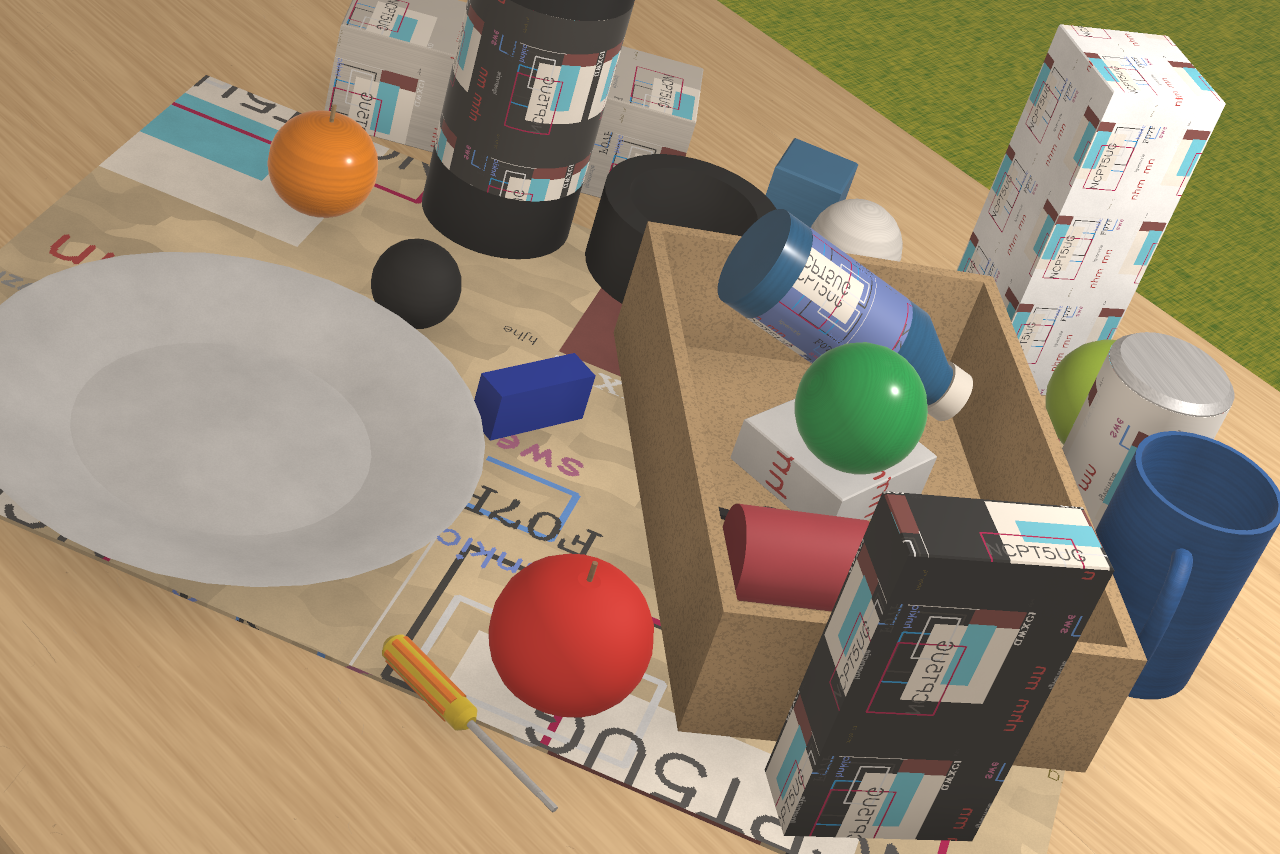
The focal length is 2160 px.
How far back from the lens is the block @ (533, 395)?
109.1 centimeters

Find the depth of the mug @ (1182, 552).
100.5 centimeters

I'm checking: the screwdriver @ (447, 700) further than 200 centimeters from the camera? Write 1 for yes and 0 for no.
0

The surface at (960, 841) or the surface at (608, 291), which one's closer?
the surface at (960, 841)

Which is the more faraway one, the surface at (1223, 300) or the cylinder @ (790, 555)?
the surface at (1223, 300)

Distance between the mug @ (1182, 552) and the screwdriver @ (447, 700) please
34.9 centimeters

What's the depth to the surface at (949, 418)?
115.7 centimeters

